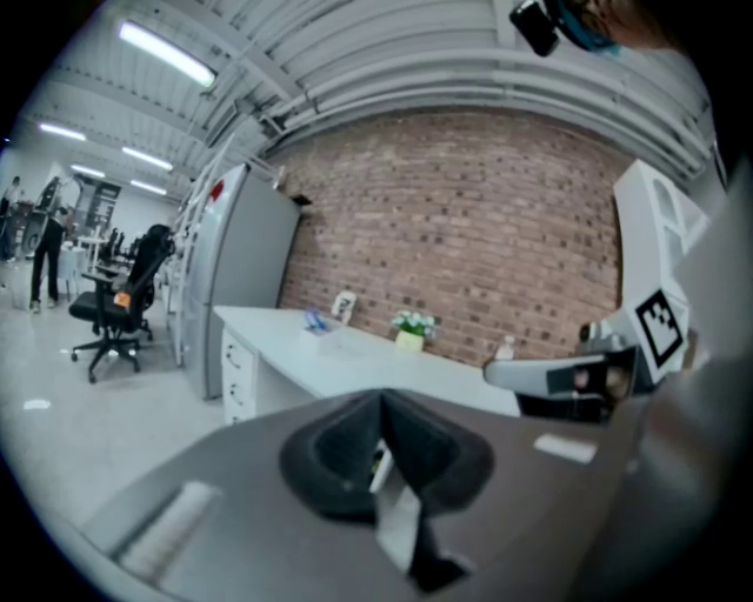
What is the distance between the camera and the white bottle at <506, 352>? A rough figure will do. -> 0.64m
